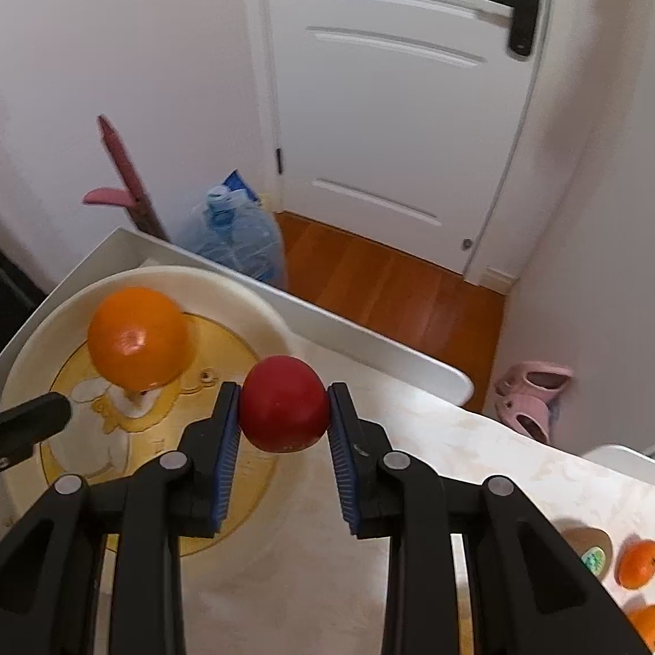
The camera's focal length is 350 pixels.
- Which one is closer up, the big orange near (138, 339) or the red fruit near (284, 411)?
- It's the red fruit.
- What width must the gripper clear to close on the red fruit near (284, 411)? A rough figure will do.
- My estimate is 29 millimeters.
